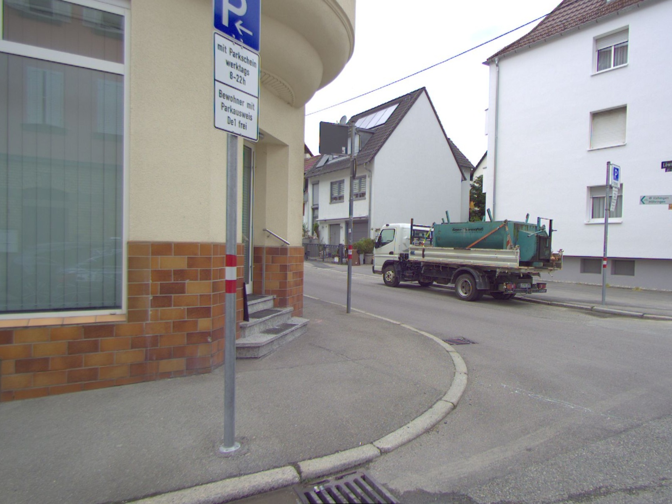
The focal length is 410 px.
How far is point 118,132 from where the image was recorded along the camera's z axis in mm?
3991

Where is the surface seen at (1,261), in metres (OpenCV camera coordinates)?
(-3.08, 0.08, 3.96)

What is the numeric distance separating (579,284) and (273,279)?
12.5 meters

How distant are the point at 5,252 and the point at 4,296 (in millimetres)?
395

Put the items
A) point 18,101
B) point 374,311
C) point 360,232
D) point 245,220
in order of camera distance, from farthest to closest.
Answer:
point 360,232 > point 374,311 > point 245,220 > point 18,101

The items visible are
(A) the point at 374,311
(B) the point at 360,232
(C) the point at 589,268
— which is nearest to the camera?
(A) the point at 374,311

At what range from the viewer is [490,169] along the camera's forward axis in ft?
62.4

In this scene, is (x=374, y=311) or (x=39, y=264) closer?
(x=39, y=264)

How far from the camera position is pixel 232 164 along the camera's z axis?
4.81 metres

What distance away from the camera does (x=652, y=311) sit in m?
9.51

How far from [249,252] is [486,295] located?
8.41 meters

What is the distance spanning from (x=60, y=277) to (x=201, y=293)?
4.29 ft

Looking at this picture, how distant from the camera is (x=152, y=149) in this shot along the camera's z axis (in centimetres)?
407

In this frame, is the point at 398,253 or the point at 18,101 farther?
the point at 398,253

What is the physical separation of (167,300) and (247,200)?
240cm

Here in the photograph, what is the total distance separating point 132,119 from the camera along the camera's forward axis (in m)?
4.01

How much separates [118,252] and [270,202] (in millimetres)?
2541

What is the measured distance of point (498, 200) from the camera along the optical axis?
737 inches

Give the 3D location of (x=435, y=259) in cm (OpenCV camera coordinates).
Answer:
(315, 23, 1287)

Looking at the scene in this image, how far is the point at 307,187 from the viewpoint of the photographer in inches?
1256

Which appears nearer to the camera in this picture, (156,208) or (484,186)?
(156,208)

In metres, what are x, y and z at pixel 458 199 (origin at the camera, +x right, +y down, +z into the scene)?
(8.95, -3.71, 29.90)

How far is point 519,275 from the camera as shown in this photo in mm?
11089
